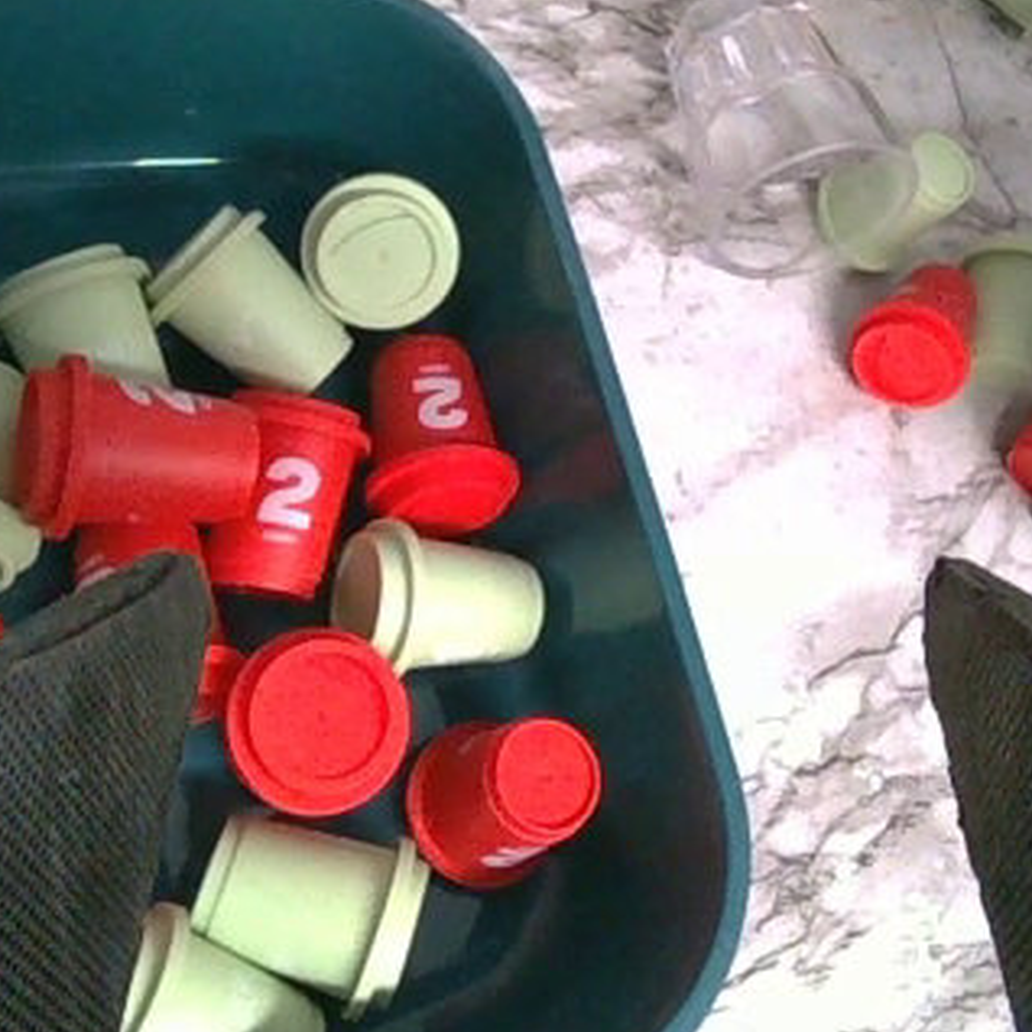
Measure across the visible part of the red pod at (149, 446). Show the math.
True size ≈ 4.5 cm
Edge pixels: (17, 446), (258, 446)
Size in pixels = 258 - 17 = 241 px
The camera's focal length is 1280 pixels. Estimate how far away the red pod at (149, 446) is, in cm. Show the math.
Distance from the camera = focal length · true size / size in pixels = 1280 · 4.5 / 241 = 23.9 cm
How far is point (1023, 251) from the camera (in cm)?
40.4
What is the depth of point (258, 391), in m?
0.281
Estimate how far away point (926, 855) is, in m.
0.349
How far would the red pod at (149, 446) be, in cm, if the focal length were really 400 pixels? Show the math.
Distance from the camera = focal length · true size / size in pixels = 400 · 4.5 / 241 = 7.5 cm
